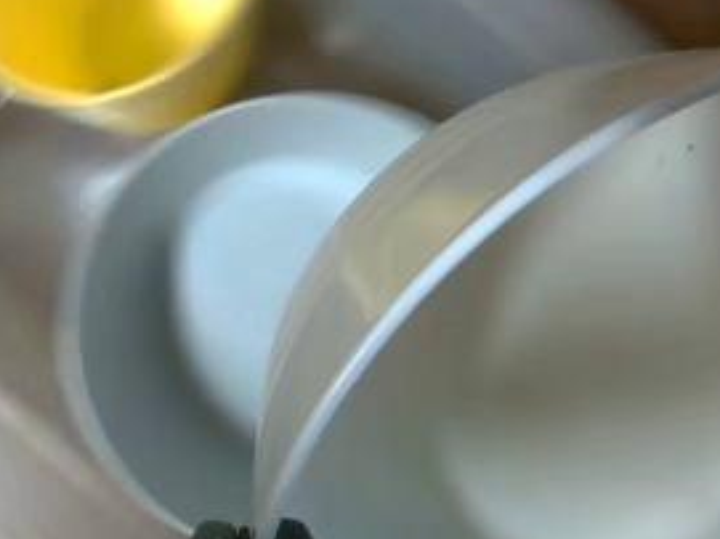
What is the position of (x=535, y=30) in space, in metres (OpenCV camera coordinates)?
(0.054, -0.076, 0.284)

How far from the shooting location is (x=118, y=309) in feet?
0.745

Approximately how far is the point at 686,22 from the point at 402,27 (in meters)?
0.090

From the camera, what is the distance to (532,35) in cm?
28.4

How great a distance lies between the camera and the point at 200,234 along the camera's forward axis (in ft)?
0.824

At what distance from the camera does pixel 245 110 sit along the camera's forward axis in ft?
0.699

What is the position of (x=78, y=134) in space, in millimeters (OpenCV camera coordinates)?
(-91, -44, 270)

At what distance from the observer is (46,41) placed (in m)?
0.227

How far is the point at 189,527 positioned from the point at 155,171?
91mm

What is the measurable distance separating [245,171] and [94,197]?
0.060 meters

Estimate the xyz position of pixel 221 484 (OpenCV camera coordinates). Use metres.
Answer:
(-0.039, 0.060, 0.238)

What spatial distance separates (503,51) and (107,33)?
0.413 feet

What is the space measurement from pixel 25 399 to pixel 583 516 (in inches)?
7.35

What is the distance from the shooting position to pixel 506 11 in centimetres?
28.3

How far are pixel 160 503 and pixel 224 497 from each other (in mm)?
26

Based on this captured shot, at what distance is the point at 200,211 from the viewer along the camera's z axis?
0.247 meters

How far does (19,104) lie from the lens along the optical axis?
268 mm

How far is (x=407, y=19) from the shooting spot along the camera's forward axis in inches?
11.04
